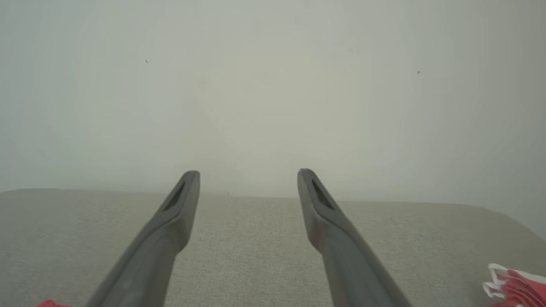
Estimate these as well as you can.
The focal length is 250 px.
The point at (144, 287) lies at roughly 6 cm from the camera.
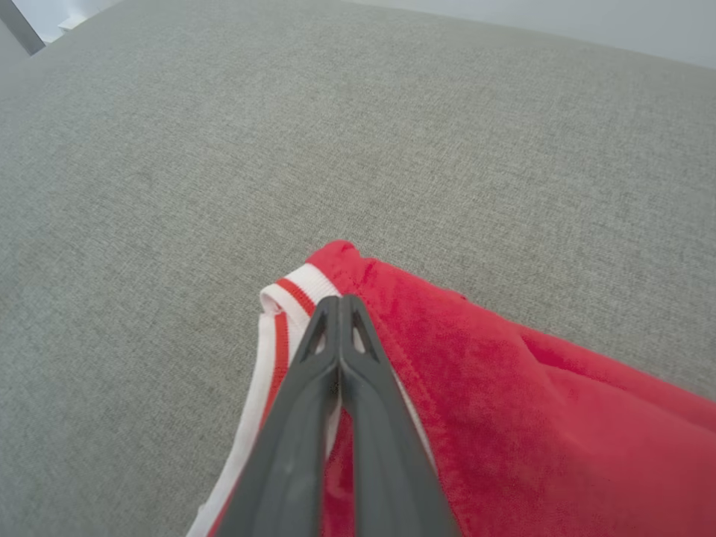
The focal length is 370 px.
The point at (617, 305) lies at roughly 14 cm from the camera.
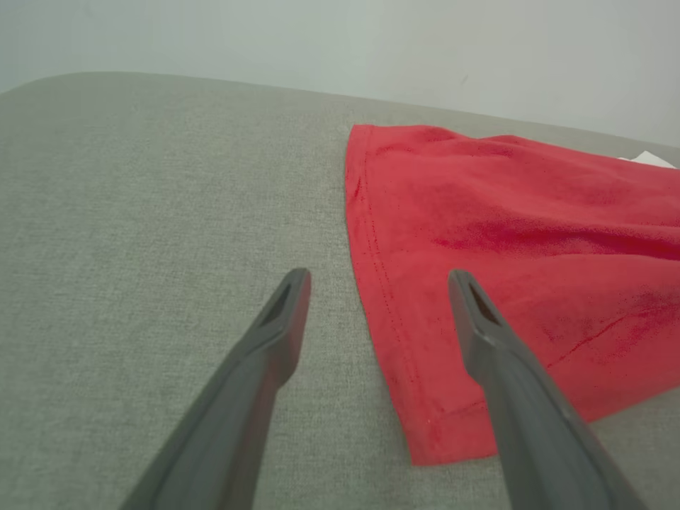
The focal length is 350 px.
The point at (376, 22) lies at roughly 53 cm from the camera.
